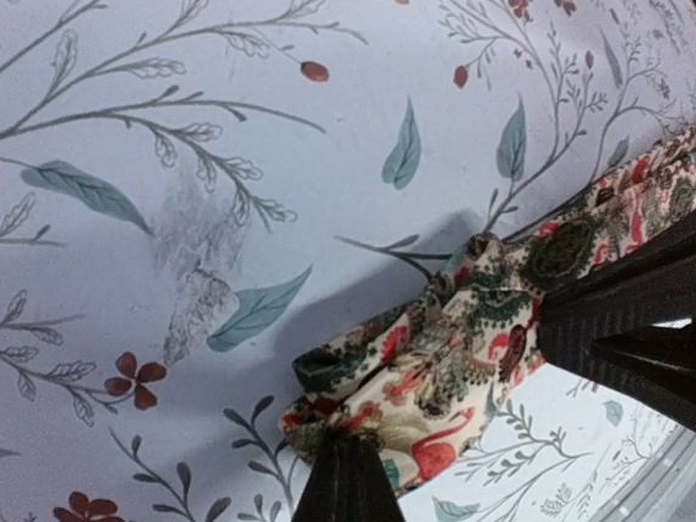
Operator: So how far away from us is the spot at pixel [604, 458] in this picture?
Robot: 18.3 cm
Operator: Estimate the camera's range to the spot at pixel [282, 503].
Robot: 10.8 cm
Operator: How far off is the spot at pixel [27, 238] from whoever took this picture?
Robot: 7.7 cm
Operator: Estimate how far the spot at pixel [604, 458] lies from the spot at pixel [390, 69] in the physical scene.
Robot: 22.1 cm
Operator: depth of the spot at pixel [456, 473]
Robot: 13.5 cm
